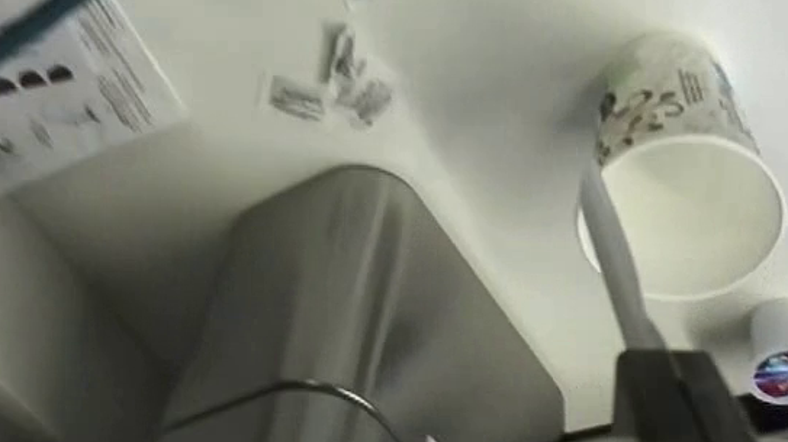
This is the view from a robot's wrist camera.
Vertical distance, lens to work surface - 48.1 cm
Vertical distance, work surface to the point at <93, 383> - 4.0 cm
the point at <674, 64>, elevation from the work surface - 3.7 cm
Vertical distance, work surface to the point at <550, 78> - 0.0 cm
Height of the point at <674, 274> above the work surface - 9.9 cm
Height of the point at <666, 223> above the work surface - 6.6 cm
